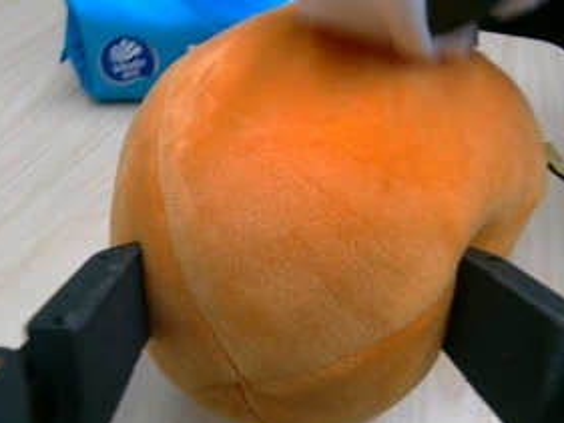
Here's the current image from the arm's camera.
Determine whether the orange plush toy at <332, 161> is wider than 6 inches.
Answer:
No.
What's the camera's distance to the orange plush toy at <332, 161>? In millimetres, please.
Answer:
About 75 millimetres.
